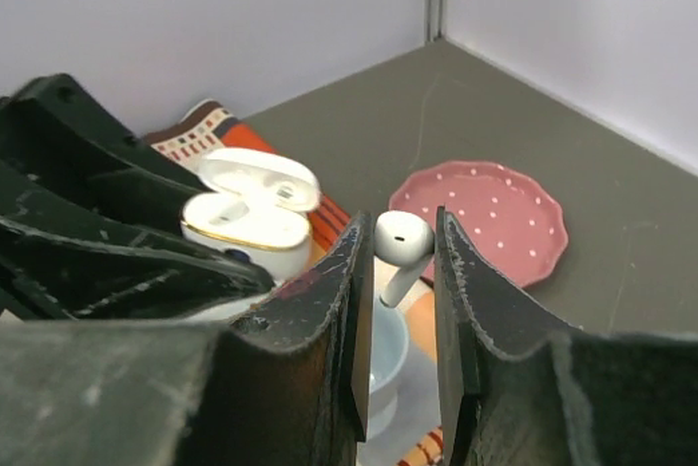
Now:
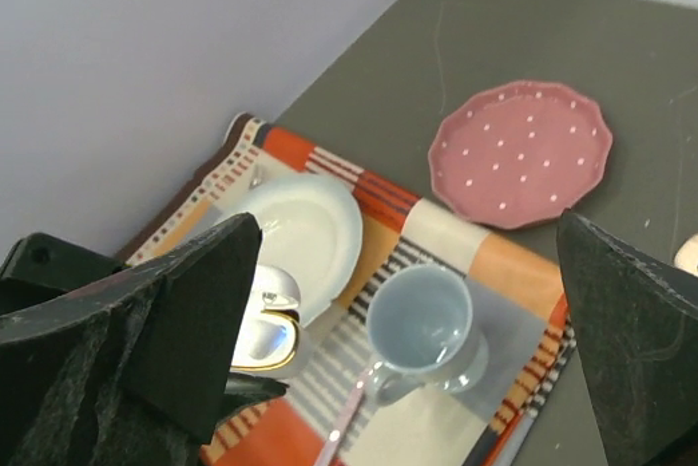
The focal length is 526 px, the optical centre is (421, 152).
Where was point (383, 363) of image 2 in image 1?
hidden
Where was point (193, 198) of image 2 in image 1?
hidden
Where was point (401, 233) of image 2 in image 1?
hidden
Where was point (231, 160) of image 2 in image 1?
[184, 139]
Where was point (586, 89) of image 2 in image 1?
[552, 192]
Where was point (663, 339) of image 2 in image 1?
on the gripper
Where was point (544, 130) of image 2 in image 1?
[505, 215]
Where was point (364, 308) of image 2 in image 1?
hidden
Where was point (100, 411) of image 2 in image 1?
on the gripper
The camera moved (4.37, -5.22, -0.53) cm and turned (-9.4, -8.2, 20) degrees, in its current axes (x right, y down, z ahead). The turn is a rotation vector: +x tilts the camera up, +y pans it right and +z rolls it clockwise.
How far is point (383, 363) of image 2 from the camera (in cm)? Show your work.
Match in image 1: hidden, so can't triangulate
Estimated depth: about 38.5 cm
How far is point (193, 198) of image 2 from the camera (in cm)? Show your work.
Match in image 1: hidden, so can't triangulate
Estimated depth: about 71.9 cm
